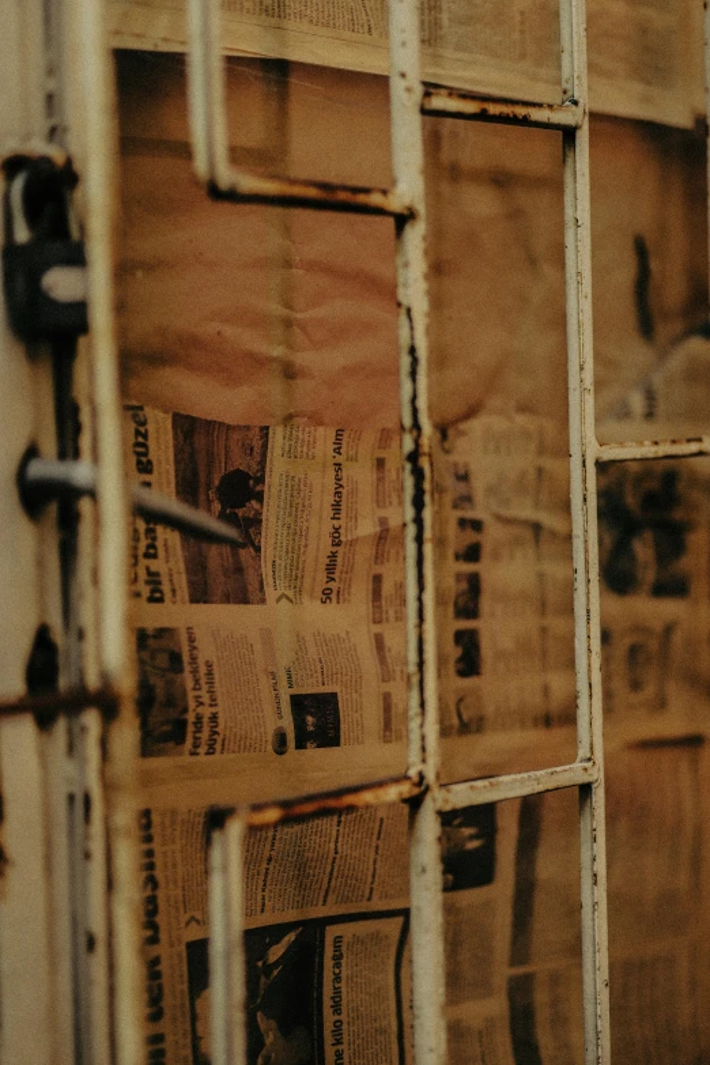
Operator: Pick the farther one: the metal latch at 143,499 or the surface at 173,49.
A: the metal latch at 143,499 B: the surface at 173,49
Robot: B
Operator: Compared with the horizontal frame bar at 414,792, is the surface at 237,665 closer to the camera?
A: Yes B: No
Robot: B
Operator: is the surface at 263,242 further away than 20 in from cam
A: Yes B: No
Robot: A
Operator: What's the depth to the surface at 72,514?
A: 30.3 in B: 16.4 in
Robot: A
